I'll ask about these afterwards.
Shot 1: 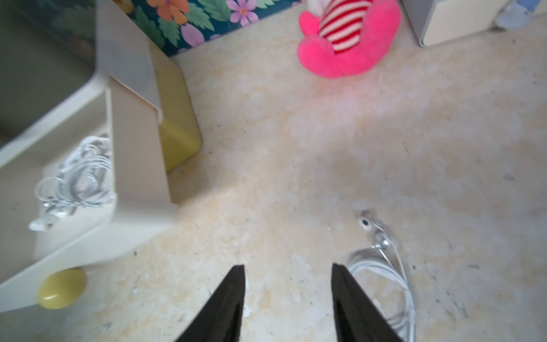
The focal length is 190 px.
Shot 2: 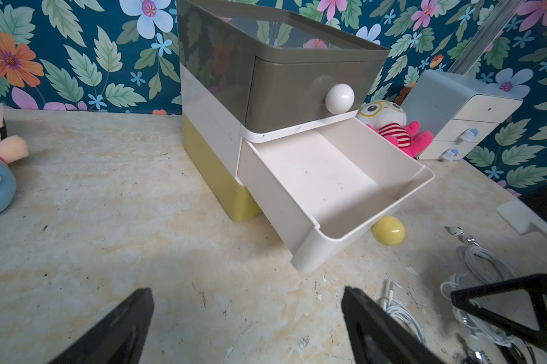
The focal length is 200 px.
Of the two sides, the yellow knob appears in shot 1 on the left.
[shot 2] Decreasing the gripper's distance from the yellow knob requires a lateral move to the right.
